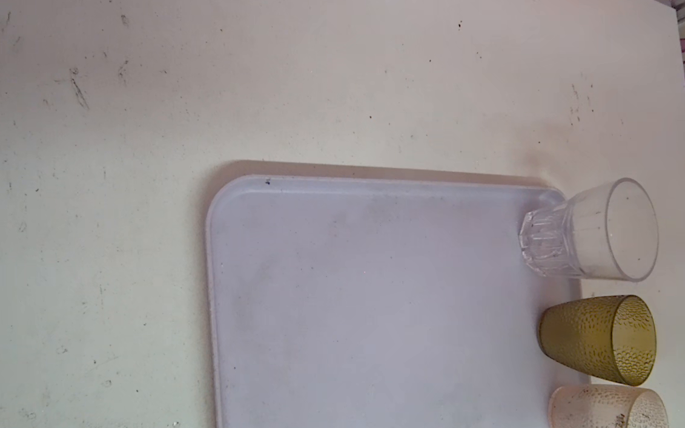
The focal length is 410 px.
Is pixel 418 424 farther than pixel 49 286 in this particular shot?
Yes

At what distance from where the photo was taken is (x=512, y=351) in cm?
37.9

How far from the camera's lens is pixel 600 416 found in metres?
0.342

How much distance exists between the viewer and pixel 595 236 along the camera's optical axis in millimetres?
331

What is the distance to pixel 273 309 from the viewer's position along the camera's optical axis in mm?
273

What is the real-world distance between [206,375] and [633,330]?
0.356m

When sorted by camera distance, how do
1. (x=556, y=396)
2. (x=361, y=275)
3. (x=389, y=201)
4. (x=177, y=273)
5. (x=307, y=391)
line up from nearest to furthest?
(x=177, y=273) < (x=307, y=391) < (x=361, y=275) < (x=389, y=201) < (x=556, y=396)

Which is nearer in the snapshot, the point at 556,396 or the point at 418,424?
the point at 418,424

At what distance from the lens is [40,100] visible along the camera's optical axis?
0.232 m

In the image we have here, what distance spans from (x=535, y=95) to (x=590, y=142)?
0.349ft

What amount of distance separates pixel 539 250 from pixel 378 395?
8.27 inches

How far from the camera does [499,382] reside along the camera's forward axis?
0.364 m

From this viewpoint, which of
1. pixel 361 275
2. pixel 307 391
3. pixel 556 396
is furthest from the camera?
pixel 556 396

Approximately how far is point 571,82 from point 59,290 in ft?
1.758

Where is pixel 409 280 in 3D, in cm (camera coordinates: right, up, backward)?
(5.5, -5.3, -33.2)

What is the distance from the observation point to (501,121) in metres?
0.419

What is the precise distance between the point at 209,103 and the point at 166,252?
0.096m

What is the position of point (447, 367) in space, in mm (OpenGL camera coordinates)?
(91, -124, -338)

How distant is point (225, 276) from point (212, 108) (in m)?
0.105

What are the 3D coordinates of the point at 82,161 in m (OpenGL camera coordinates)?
(-0.147, 0.027, -0.236)

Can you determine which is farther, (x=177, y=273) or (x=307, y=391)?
(x=307, y=391)

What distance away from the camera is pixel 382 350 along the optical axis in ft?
1.016

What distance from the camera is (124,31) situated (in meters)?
0.260
